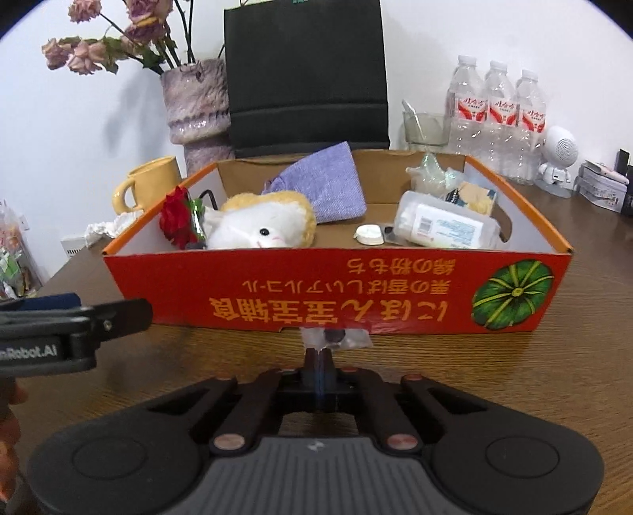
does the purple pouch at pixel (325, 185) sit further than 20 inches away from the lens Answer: no
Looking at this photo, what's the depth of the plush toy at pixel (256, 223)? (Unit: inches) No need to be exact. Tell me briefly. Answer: Estimated at 8 inches.
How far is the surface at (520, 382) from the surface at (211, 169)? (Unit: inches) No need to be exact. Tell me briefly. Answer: Around 15 inches.
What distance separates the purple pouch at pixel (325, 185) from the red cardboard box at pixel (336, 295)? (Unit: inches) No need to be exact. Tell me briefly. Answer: 7 inches or so.
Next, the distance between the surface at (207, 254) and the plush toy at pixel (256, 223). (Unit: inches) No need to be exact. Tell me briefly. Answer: Just about 2 inches.
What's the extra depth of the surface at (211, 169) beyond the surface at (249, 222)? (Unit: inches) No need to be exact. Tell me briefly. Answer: Around 5 inches deeper.
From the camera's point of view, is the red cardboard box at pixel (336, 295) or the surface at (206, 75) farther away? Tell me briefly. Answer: Looks like the surface at (206, 75).
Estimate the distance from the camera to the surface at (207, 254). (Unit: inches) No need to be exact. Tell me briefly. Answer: Estimated at 6 inches.
